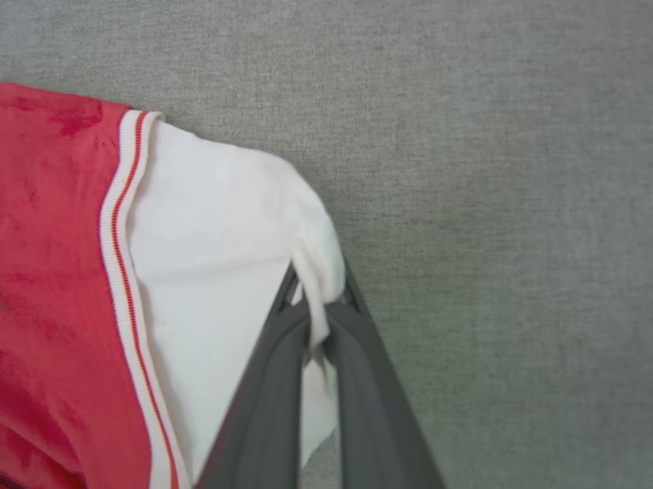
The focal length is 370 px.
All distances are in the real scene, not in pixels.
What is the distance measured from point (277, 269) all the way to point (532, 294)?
0.314 ft

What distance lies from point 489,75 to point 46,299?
204mm

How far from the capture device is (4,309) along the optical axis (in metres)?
0.15

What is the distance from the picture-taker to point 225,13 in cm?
14.9

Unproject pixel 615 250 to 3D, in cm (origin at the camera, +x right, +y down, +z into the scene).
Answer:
(10.6, 0.2, 13.3)

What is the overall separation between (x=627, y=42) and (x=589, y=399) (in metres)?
0.14

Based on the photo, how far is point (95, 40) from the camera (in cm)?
15.6

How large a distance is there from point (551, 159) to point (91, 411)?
20.9 cm

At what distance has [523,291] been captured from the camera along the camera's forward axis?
0.449 feet

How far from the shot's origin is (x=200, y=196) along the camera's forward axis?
0.14m

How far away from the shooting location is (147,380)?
14.5 centimetres

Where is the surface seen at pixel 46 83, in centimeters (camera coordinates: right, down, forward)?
(-13.0, -7.5, 15.8)

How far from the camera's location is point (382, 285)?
14.2cm

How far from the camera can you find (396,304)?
142mm

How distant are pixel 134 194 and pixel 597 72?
0.616 feet

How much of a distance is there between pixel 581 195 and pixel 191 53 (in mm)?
166

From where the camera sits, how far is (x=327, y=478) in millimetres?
143

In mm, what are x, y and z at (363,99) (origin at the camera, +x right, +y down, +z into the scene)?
(14, -58, 142)
